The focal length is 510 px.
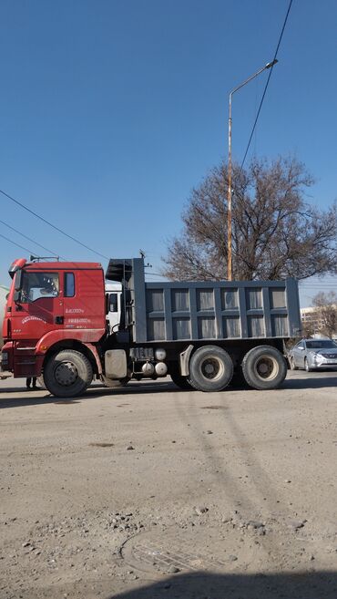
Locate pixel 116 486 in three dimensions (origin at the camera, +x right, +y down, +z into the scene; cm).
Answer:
(-54, 193, 527)

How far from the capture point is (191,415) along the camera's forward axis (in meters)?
9.68

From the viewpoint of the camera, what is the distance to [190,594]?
313 cm

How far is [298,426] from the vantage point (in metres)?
8.34

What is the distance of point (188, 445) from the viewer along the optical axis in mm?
7090

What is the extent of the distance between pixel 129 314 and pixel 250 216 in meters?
19.4

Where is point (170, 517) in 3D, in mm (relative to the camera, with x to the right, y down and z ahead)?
(20, 1871, 4387)

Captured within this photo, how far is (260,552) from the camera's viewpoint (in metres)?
3.70

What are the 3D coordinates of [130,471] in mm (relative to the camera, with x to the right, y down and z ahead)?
(-430, 1958, 5805)

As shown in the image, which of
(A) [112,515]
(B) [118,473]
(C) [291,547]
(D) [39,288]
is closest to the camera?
(C) [291,547]

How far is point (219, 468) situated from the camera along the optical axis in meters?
5.90

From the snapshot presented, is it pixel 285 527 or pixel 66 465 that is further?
pixel 66 465

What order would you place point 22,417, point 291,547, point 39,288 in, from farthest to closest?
point 39,288, point 22,417, point 291,547

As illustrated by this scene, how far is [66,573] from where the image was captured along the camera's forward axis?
11.2 feet

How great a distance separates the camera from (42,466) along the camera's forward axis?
6102 millimetres

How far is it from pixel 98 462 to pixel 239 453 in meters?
1.81

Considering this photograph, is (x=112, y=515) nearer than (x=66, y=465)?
Yes

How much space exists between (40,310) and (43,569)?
32.1ft

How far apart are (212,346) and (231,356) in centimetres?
86

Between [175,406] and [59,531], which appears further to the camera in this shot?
[175,406]

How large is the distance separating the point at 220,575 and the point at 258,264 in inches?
1133

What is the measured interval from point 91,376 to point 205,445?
6357 mm

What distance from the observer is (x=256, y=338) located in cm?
1380
